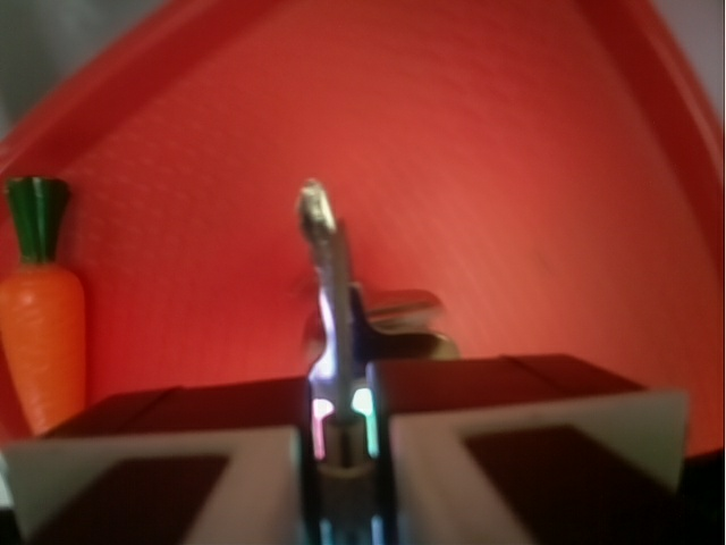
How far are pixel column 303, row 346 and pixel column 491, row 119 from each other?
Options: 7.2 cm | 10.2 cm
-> 10.2 cm
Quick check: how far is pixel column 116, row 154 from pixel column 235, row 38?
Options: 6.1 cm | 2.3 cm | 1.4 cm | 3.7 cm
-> 6.1 cm
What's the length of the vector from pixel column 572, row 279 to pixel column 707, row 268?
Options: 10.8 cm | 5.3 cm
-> 5.3 cm
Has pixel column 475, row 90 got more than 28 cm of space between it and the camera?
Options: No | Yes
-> No
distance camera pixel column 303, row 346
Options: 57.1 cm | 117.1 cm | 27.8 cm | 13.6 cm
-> 13.6 cm
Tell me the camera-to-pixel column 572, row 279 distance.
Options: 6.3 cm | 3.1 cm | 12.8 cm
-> 12.8 cm
